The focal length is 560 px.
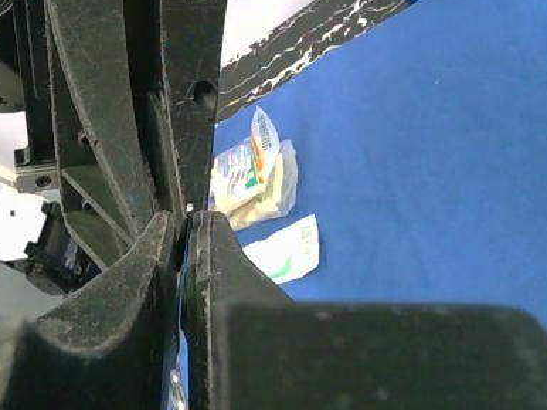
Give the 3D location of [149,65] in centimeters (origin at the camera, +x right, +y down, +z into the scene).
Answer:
(-4.0, -4.4, 17.3)

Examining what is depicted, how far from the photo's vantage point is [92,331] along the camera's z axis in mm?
70

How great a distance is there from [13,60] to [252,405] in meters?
0.269

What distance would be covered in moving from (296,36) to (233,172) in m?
0.235

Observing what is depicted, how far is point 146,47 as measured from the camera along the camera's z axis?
0.170m

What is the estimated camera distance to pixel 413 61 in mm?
557

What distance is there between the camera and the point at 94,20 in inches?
6.03

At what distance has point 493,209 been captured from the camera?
1.451 feet

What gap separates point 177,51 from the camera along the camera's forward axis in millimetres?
166

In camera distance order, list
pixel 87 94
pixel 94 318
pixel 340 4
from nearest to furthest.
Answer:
pixel 94 318 → pixel 87 94 → pixel 340 4

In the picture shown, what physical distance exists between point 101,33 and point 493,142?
38.6 centimetres

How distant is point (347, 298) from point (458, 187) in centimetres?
12.7

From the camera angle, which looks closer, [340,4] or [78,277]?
[78,277]

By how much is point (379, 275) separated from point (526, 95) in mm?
190

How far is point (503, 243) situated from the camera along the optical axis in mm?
426

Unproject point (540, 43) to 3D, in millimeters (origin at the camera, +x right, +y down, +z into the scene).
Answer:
(226, -138, 484)

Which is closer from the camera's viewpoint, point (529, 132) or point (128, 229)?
point (128, 229)

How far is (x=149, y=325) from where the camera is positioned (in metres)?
0.088

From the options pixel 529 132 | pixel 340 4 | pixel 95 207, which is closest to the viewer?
pixel 95 207

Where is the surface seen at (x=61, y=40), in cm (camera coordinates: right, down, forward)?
(-6.1, -4.7, 15.1)

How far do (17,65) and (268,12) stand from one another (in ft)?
1.751

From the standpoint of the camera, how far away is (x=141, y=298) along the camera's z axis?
0.279 feet
